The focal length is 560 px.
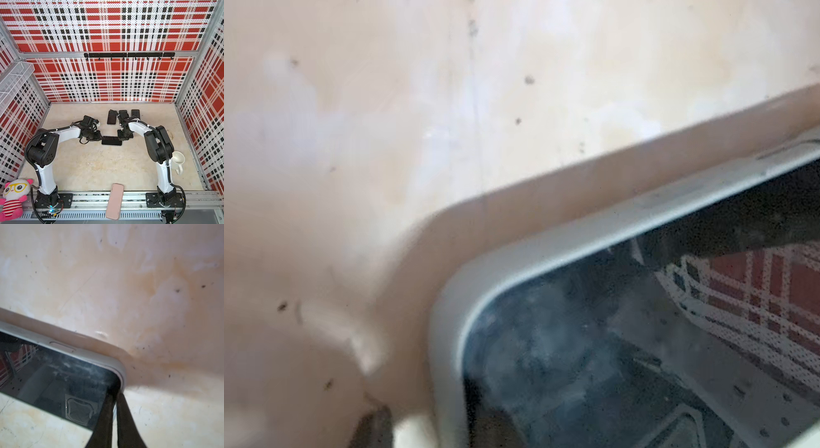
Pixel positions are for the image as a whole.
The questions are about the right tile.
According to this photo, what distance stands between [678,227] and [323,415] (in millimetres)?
77

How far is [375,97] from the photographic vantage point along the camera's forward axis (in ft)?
0.295

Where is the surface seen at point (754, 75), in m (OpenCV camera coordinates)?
(0.056, -0.035, 0.144)

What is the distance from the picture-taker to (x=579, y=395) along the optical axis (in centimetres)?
11.8

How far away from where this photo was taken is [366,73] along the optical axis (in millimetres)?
88

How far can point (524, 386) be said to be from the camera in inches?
4.31

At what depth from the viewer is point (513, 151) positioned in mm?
108

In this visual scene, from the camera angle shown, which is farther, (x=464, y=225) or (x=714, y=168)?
(x=714, y=168)

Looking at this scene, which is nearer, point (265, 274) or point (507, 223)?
point (265, 274)

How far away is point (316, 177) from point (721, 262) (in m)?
0.091

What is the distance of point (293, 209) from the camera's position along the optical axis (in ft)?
0.284

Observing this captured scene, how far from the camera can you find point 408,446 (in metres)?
0.110

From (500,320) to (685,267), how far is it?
0.152 feet

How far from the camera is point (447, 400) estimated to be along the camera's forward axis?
0.103 metres

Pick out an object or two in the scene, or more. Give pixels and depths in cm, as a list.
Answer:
- case (449, 349): 10.0 cm

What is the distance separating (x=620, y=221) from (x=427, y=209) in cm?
4.0

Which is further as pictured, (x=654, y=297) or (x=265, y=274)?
(x=654, y=297)

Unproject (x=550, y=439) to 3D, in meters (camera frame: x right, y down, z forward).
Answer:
(0.004, 0.037, 0.117)
